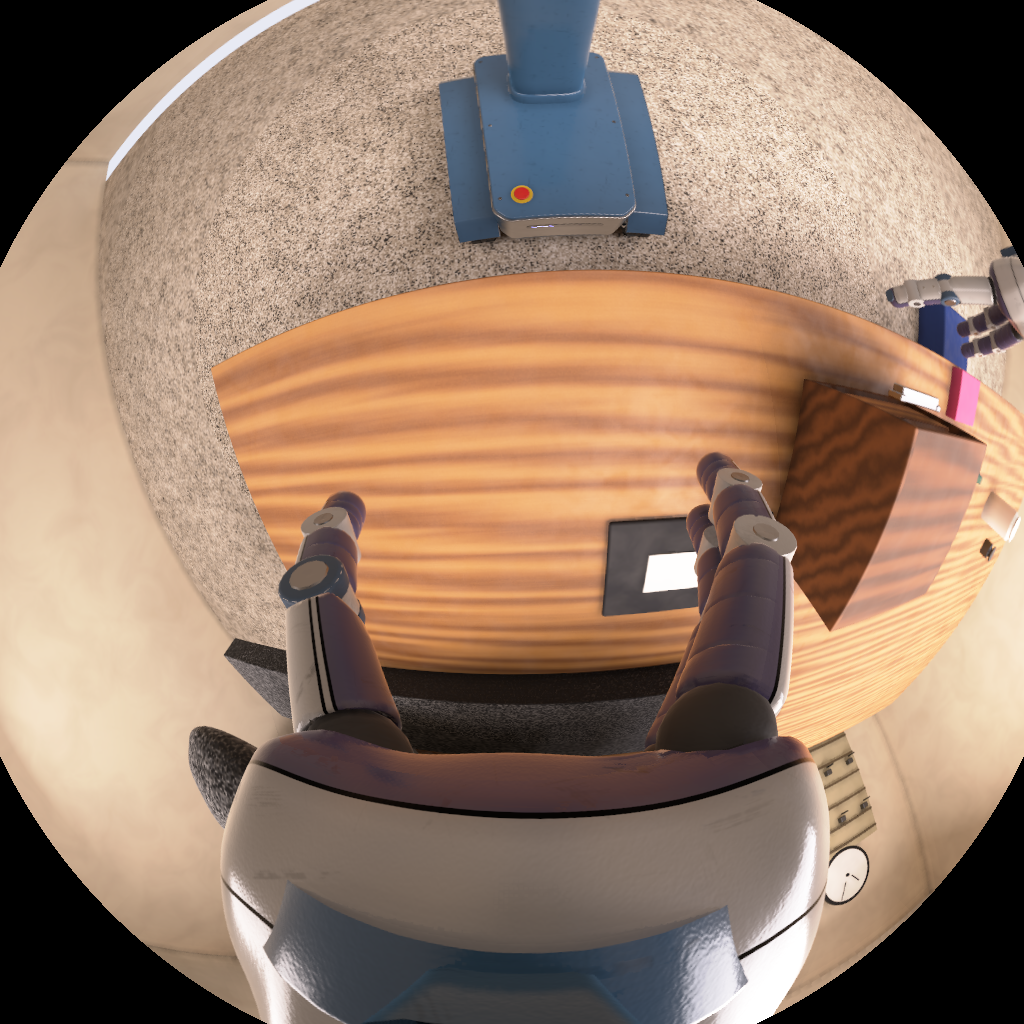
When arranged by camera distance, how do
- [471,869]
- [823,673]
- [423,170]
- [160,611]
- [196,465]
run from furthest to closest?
[160,611] > [196,465] > [423,170] > [823,673] > [471,869]

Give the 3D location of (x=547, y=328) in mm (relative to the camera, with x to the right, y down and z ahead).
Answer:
(31, -161, 270)

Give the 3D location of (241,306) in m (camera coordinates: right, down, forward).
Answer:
(-1.035, -0.786, 0.847)

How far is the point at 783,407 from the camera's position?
277mm

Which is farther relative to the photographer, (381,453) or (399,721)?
(381,453)

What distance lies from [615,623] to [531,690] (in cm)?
17.8

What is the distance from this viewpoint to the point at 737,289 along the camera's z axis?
0.741 feet

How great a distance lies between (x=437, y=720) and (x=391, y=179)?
143.2cm

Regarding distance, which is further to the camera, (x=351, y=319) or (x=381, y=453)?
(x=381, y=453)

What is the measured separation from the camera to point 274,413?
322 millimetres

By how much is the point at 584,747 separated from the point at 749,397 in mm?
669

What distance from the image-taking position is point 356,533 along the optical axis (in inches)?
4.69

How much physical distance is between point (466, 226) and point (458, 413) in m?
0.667

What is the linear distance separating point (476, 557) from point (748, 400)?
35.4cm

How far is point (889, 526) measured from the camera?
0.534 feet

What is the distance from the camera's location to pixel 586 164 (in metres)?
0.456

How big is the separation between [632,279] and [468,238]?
664 mm

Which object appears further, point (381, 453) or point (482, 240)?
point (482, 240)

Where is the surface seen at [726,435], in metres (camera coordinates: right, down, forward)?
(0.224, -0.080, 0.303)

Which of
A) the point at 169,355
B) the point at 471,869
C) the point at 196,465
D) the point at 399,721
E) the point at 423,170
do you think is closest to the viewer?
the point at 471,869

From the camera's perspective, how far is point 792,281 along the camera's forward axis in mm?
689

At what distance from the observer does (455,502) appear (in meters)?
0.367

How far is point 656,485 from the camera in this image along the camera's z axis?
0.339 metres
